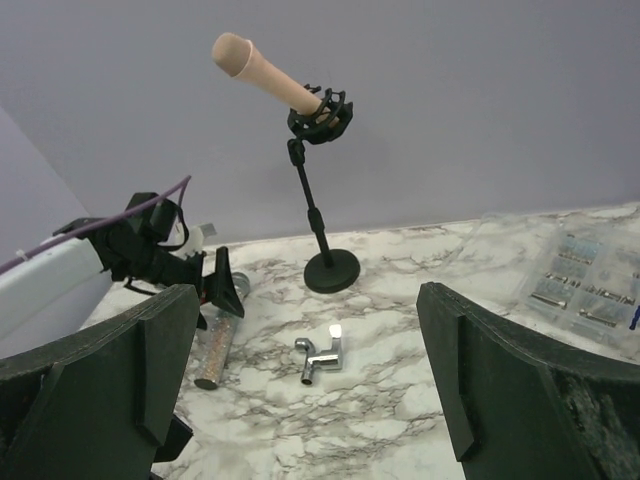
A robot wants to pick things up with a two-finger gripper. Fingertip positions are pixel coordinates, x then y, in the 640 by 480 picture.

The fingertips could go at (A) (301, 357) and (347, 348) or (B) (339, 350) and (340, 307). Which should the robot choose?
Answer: A

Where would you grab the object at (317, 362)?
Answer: [[299, 370], [351, 345]]

